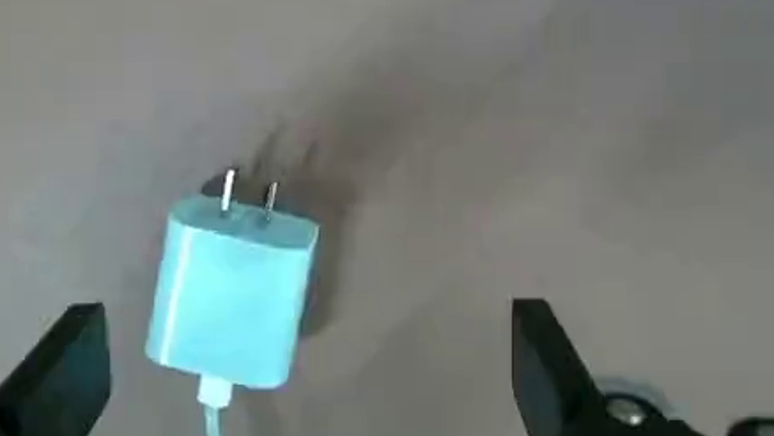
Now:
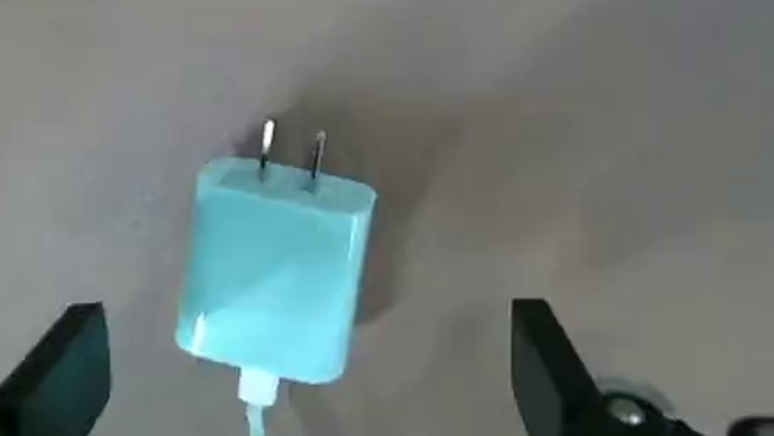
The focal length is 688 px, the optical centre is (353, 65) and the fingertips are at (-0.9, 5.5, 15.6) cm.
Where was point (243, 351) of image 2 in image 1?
[204, 362]
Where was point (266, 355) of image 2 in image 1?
[223, 365]
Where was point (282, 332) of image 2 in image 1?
[236, 347]
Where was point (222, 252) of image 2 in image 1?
[187, 279]
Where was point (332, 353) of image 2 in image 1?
[278, 364]
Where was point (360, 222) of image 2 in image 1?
[304, 257]
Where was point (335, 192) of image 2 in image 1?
[285, 229]
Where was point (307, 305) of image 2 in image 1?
[257, 326]
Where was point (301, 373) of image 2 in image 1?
[253, 380]
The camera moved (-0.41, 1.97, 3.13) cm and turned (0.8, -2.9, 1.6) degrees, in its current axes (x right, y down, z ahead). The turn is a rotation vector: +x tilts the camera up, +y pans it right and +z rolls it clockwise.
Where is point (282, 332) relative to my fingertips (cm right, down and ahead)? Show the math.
Match in image 1: (236, 347)
Lens distortion: small
With the camera's turn undone = (236, 347) rotated by (-0.8, 2.9, -1.6) degrees = (279, 359)
Disparity in y = 359 - 332 = 27 px
Pixels from centre = 359 - 65 = 294 px
Depth = (focal length · move down - pixels from centre · move ahead) / disparity = (688 · 1.97 - 294 · 3.13) / 27 = (1355.36 - 920.22) / 27 = 435.14 / 27 = 16.1 cm
Right of the camera = (x - centre x) · depth / focal length = (282 - 353) · 16.1 / 688 = -1.7 cm
Down from the camera = (y - centre y) · depth / focal length = (332 - 65) · 16.1 / 688 = 6.2 cm
Offset = (right, down, depth) - fingertips = (-1.7, 6.2, 16.1) - (-0.9, 5.5, 15.6) = (-0.8, 0.7, 0.5) cm
Is that point where the fingertips would close? maybe
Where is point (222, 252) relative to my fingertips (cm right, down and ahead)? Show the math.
Match in image 1: (187, 279)
Lens distortion: small
With the camera's turn undone = (187, 279) rotated by (-0.8, 2.9, -1.6) degrees = (229, 291)
Disparity in y = 291 - 252 = 39 px
Pixels from centre = 291 - 65 = 226 px
Depth = (focal length · move down - pixels from centre · move ahead) / disparity = (688 · 1.97 - 226 · 3.13) / 39 = (1355.36 - 707.38) / 39 = 647.98 / 39 = 16.6 cm
Right of the camera = (x - centre x) · depth / focal length = (222 - 353) · 16.6 / 688 = -3.2 cm
Down from the camera = (y - centre y) · depth / focal length = (252 - 65) · 16.6 / 688 = 4.5 cm
Offset = (right, down, depth) - fingertips = (-3.2, 4.5, 16.6) - (-0.9, 5.5, 15.6) = (-2.3, -1.0, 1.0) cm
Is that point where the fingertips would close? maybe
